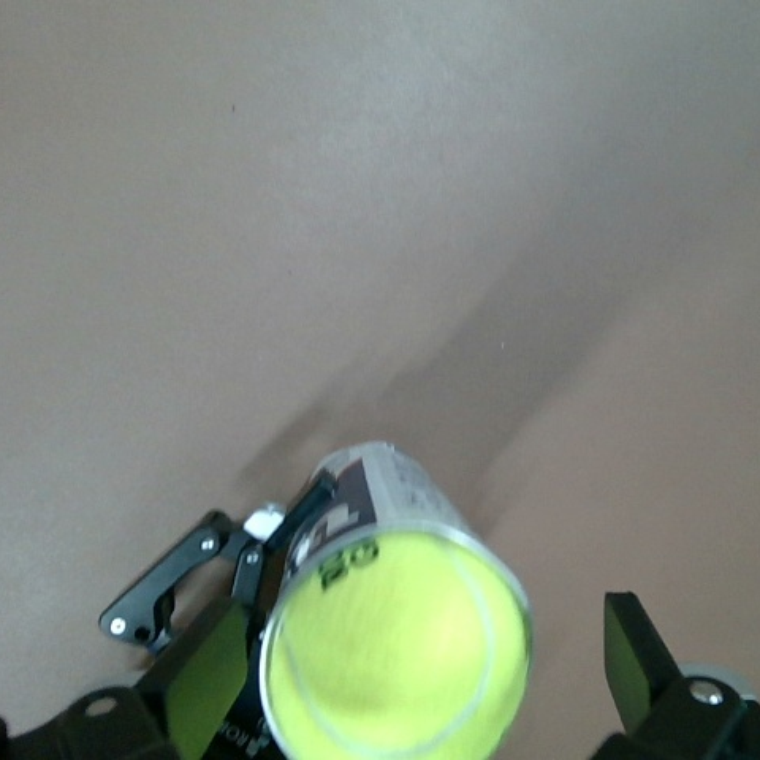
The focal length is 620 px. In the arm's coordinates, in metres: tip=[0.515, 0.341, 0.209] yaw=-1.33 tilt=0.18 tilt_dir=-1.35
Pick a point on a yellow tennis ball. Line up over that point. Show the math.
Yellow tennis ball: pixel (387, 649)
Going straight down, the gripper lands at: (420, 584)
Error right in the image: about -0.010 m
Error up in the image: about -0.017 m
Image right, in the arm's axes = (cos(yaw), sin(yaw)) = (cos(-1.33), sin(-1.33)) = (0.238, -0.971)
Image up, in the arm's axes = (-sin(yaw), cos(yaw)) = (0.971, 0.238)
Move = error right * image right + error up * image up = -0.010 * (0.238, -0.971) + (-0.017) * (0.971, 0.238) = (-0.019, 0.006) m
Target = tip + move = (0.515, 0.341) + (-0.019, 0.006) = (0.496, 0.347) m
Length of the move = sqrt((-0.019)^2 + 0.006^2) = 0.01992 m
Already lined up (within 0.02 m)? 0.01992 < 0.02, so yes
